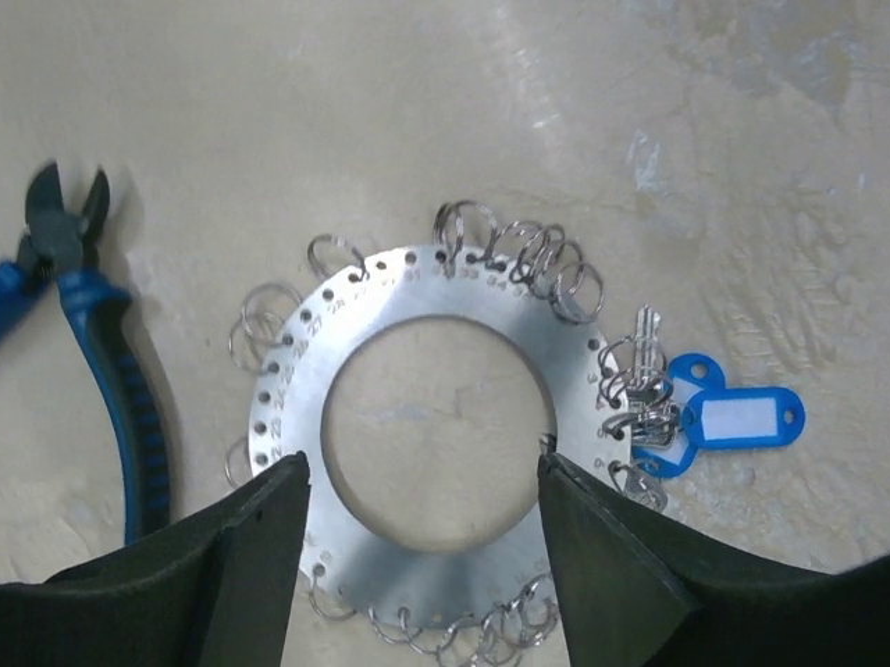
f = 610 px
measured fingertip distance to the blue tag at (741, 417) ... 14 centimetres
